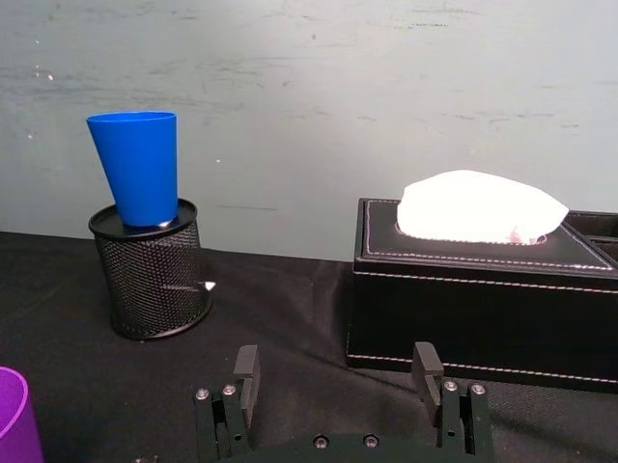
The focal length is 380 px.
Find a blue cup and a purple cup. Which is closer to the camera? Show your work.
Blue cup: at (133, 142), depth ≈ 26.0 cm
Purple cup: at (20, 446), depth ≈ 15.9 cm
Compare the depths: 15.9 < 26.0
Answer: purple cup
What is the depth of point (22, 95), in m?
0.725
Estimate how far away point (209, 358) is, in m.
0.296
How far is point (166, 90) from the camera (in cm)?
66.6
